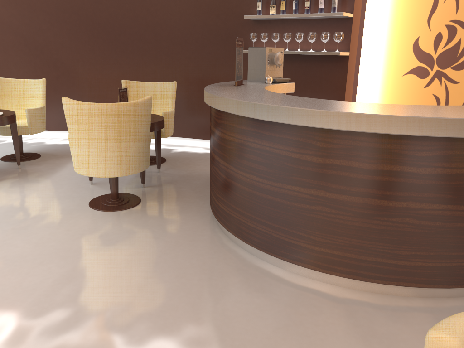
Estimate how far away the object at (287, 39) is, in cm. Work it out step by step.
Edge pixels: (287, 32), (285, 51)
True size ≈ 23.8 cm
Apparent size = sqrt((287 - 285)^2 + (51 - 32)^2) = 19 px
Focal length ≈ 400 px
Depth = focal length * true size / apparent size = 400 * 23.8 / 19 = 501.1 cm
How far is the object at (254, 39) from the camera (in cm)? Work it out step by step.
Edge pixels: (253, 32), (253, 47)
True size ≈ 19.3 cm
Apparent size = 47 - 32 = 15 px
Depth = focal length * true size / apparent size = 400 * 19.3 / 15 = 514.7 cm
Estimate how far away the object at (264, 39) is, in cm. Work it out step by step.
Edge pixels: (264, 32), (264, 47)
True size ≈ 19.2 cm
Apparent size = 47 - 32 = 15 px
Depth = focal length * true size / apparent size = 400 * 19.2 / 15 = 512.0 cm
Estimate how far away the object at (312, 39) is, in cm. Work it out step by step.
Edge pixels: (314, 32), (310, 51)
True size ≈ 24.4 cm
Apparent size = sqrt((314 - 310)^2 + (51 - 32)^2) = 19 px
Depth = focal length * true size / apparent size = 400 * 24.4 / 19 = 513.7 cm
